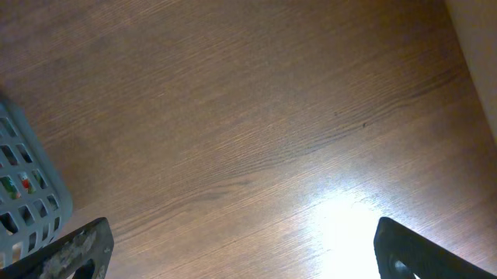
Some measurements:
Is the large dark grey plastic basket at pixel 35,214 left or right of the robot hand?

Left

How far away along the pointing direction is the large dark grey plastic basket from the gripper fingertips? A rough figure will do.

14 centimeters

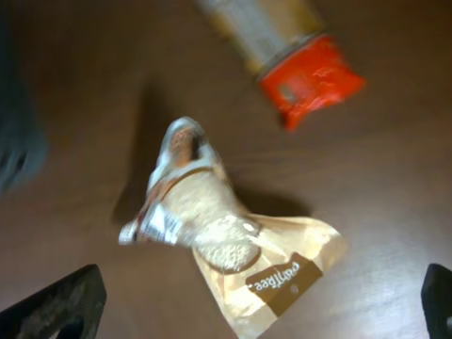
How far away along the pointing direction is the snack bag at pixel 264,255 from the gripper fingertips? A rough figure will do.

17 centimeters

